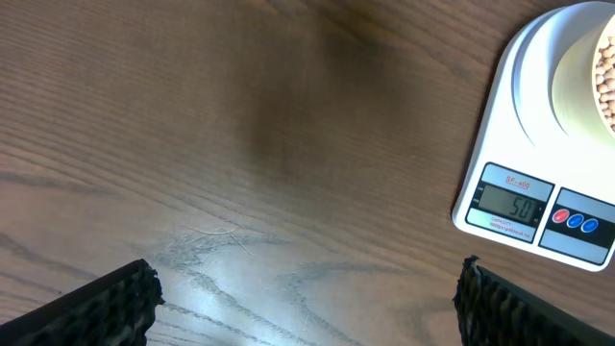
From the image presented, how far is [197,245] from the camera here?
0.829 feet

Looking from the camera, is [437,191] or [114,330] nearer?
[114,330]

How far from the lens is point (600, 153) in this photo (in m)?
0.257

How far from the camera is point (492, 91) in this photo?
269 millimetres

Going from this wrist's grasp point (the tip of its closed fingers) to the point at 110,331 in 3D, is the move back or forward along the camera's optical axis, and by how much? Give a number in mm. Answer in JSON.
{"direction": "back", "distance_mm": 17}

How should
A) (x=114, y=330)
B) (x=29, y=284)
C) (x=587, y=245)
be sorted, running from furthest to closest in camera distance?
(x=587, y=245) → (x=29, y=284) → (x=114, y=330)

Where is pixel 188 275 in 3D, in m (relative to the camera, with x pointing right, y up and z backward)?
(-0.098, -0.082, -0.252)

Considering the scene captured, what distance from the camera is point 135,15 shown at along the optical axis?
250 mm

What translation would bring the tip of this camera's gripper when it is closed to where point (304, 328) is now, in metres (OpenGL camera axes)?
(-0.004, -0.096, -0.166)

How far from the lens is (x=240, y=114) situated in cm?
25.8

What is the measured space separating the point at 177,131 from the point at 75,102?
81 millimetres

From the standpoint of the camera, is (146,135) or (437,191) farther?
(437,191)

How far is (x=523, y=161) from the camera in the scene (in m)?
0.262

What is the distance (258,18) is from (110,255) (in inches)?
8.93

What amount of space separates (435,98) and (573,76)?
96 mm

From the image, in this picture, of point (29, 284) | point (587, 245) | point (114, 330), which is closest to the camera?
point (114, 330)

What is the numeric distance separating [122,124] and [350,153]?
0.187 meters

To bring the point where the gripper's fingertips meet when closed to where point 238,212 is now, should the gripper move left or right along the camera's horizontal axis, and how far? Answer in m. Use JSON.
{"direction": "left", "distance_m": 0.058}

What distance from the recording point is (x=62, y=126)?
0.242 m

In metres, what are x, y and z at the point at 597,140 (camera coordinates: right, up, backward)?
(0.216, 0.025, -0.232)

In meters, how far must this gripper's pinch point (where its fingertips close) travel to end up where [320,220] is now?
0.169

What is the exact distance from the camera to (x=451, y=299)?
0.276 metres

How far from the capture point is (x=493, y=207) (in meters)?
0.263

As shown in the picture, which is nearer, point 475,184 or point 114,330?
point 114,330

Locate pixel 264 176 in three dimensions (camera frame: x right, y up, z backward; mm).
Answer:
(-38, -2, -260)

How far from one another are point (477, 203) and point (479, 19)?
16.8 cm

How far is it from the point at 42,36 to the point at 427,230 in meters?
0.351
